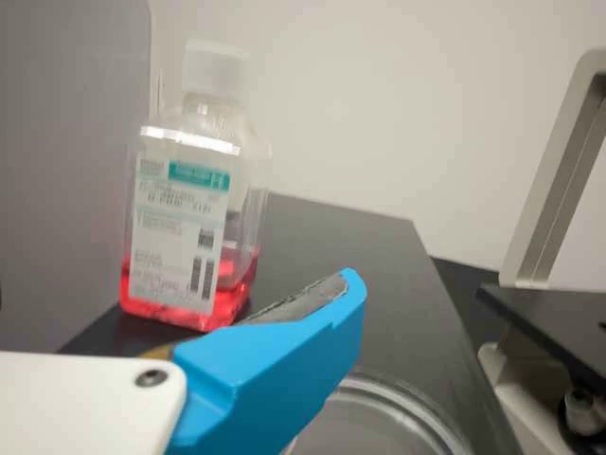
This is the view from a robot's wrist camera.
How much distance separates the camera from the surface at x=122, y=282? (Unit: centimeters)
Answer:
Approximately 27.4 centimeters
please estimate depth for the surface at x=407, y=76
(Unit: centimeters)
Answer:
Approximately 103.2 centimeters
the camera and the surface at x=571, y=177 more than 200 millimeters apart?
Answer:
Yes
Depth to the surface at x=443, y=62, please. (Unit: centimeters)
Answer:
Approximately 102.6 centimeters
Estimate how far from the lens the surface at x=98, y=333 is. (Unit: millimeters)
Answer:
Approximately 258 millimeters
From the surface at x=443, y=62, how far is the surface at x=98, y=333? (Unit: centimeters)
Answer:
Approximately 101.7 centimeters
